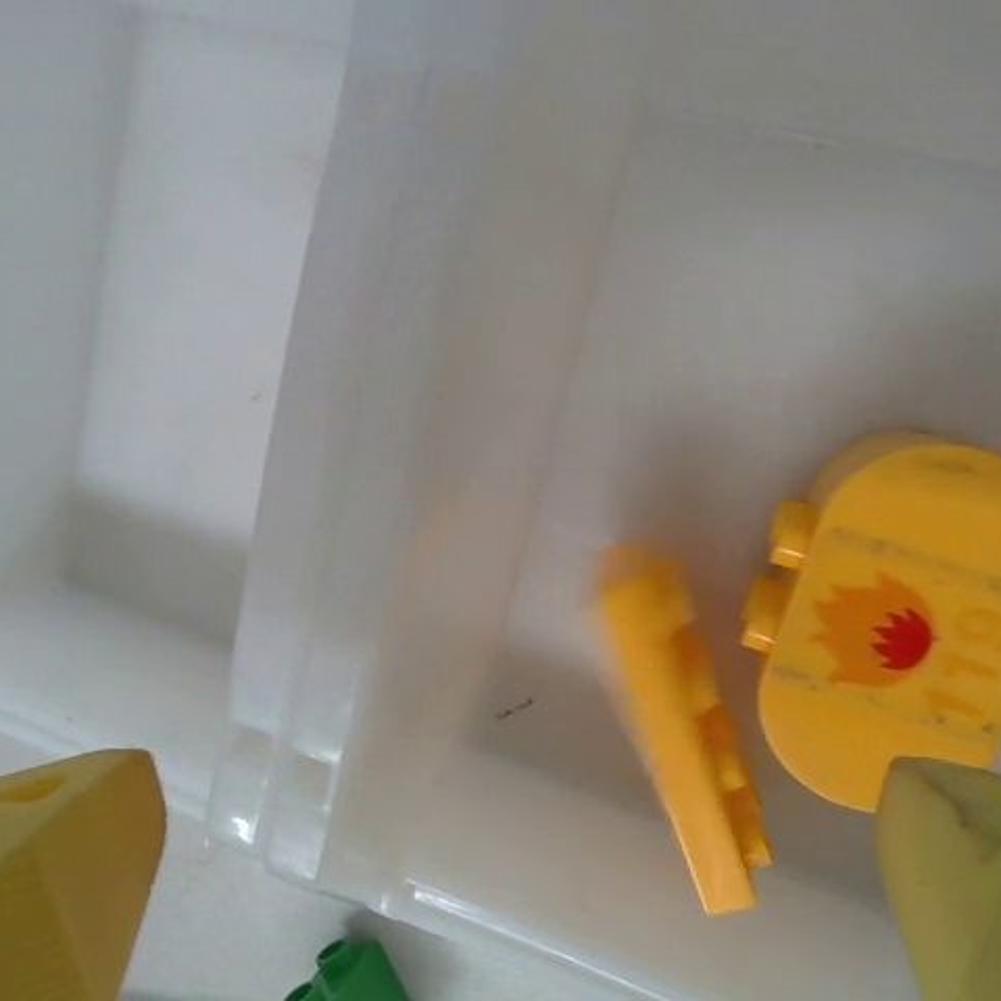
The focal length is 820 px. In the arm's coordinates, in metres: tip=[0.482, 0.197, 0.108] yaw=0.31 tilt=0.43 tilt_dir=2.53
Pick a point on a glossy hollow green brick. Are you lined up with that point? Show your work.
Glossy hollow green brick: pixel (355, 970)
Spot straight below the gripper: (605, 648)
Gap right in the picture ≈ -0.064 m
Gap up in the picture ≈ -0.096 m
Picture right, in the arm's axes = (cos(yaw), sin(yaw)) = (cos(0.31), sin(0.31)) = (0.952, 0.305)
Picture up, in the arm's axes = (-sin(yaw), cos(yaw)) = (-0.305, 0.952)
Move = gap right × picture right + gap up × picture up = -0.064 × (0.952, 0.305) + (-0.096) × (-0.305, 0.952) = (-0.032, -0.111) m
New position = tip + move = (0.482, 0.197) + (-0.032, -0.111) = (0.450, 0.086) m
Distance to move = √((-0.032)² + (-0.111)²) = 0.116 m
Lined up (within 0.02 m)? 0.116 ≥ 0.02, so no
